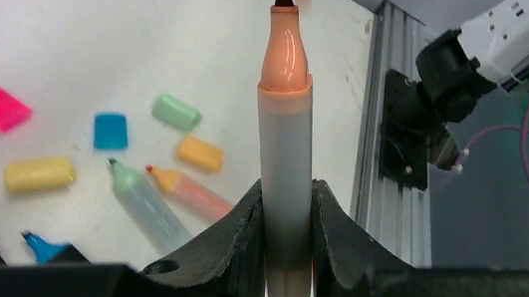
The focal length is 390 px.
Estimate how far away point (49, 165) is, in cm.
29.0
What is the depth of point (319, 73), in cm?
53.6
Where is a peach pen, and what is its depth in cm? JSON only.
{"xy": [286, 81], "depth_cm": 9.7}
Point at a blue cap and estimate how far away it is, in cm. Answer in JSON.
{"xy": [111, 132], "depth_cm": 33.6}
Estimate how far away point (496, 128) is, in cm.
62.0
